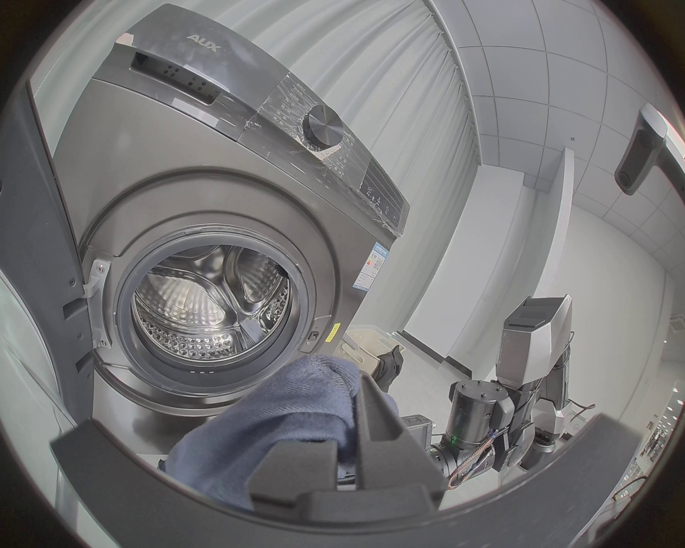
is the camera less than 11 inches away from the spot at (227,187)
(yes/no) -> yes
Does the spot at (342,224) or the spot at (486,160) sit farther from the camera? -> the spot at (486,160)
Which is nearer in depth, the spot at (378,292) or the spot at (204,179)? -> the spot at (204,179)
